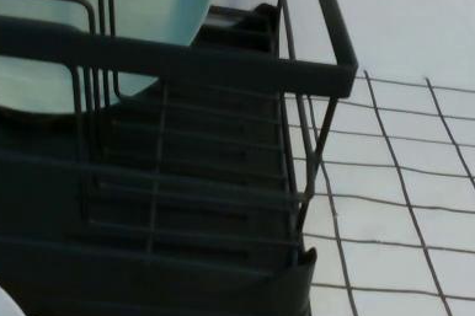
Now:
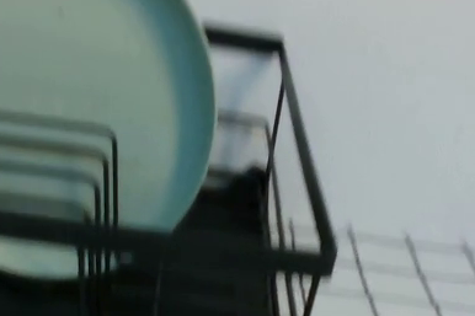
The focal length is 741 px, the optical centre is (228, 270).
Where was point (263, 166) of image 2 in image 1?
[274, 2]
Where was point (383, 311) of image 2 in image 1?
[400, 153]
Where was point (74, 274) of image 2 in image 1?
[71, 108]
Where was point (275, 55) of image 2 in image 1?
out of view
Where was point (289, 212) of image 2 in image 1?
[301, 54]
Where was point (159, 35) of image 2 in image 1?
out of view
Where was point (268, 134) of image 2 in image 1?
out of view
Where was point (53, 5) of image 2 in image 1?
out of view
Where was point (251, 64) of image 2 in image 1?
out of view
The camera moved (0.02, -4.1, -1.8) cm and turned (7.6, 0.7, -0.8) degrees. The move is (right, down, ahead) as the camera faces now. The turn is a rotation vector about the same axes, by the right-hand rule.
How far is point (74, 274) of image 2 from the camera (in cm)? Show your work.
Match in image 1: (71, 108)
Lens distortion: small
Corrected for the turn = (71, 108) rotated by (-7.6, -0.7, 0.8) degrees = (66, 206)
Disparity in y = 206 - 274 = -68 px
Pixels from centre = 206 - 270 = -64 px
Depth = (focal length × move down - pixels from centre × move ahead) / disparity = (741 × (-4.1) - (-64) × (-1.8)) / (-68) = (-3038.1 - 115.2) / (-68) = -3153.3 / (-68) = 46.4 cm
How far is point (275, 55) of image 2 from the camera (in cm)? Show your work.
Match in image 1: out of view, so can't triangulate
Estimated depth ≈ 54.1 cm
